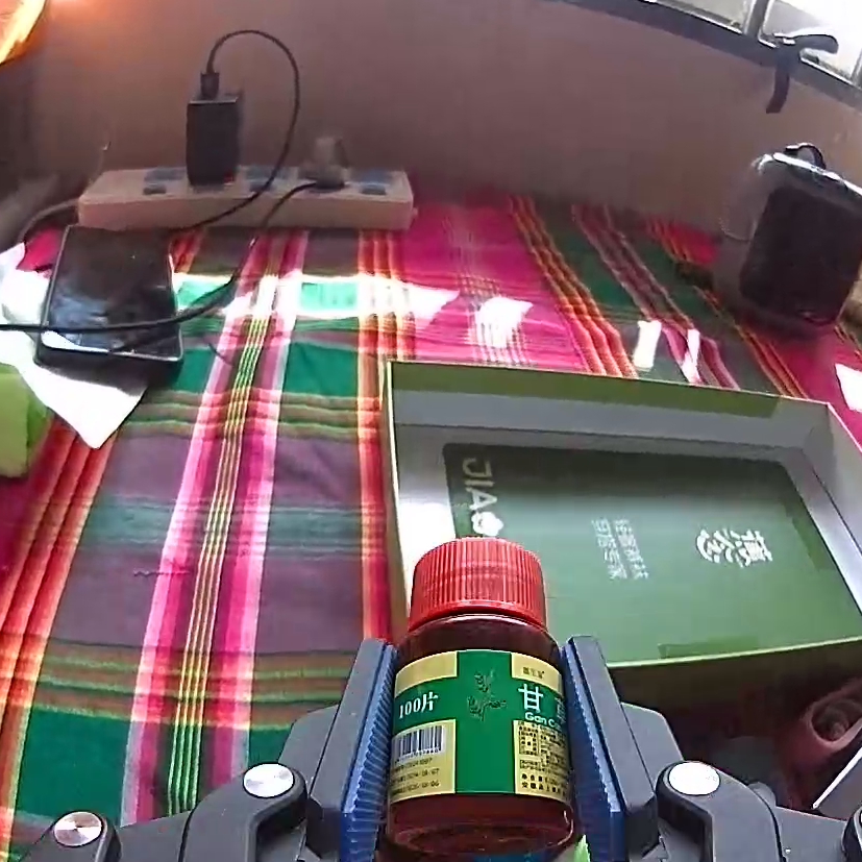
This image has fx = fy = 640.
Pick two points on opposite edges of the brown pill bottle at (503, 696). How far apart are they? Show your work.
Physical span ≈ 2.7 cm
Endpoints: (393, 696), (563, 696)
Span in pixels = 563 − 393 = 170 px
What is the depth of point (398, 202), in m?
0.435
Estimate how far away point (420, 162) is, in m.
0.532
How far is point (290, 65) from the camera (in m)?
0.453
